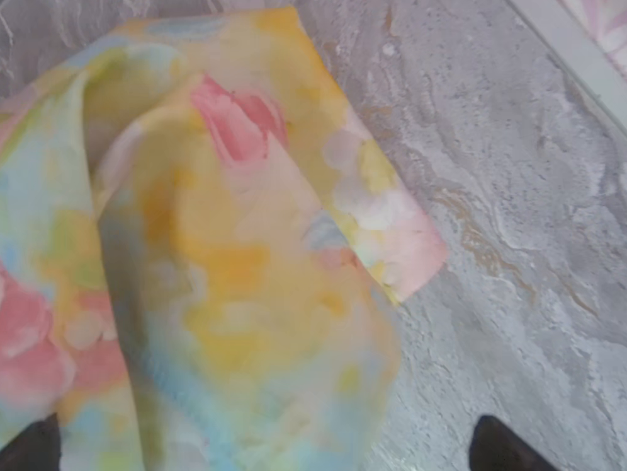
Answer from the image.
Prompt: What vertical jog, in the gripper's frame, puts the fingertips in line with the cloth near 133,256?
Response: Up: 0.9 inches.

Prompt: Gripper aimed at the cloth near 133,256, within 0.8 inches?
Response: No.

